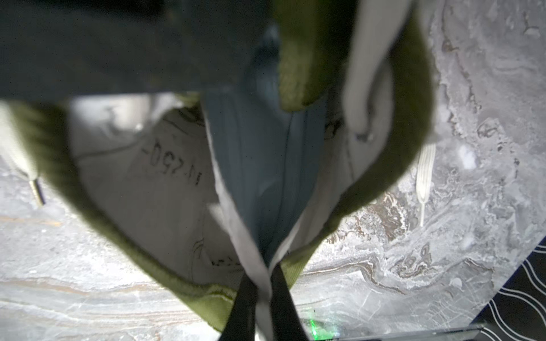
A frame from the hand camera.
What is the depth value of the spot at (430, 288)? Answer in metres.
Close to 0.251 meters.
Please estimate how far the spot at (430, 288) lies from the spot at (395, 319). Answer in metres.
Just about 0.062 meters.
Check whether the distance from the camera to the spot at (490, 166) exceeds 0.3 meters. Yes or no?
No
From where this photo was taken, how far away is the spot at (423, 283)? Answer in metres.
Maybe 0.243 meters.
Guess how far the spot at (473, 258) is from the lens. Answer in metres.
0.247 meters.
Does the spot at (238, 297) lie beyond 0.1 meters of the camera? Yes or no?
No
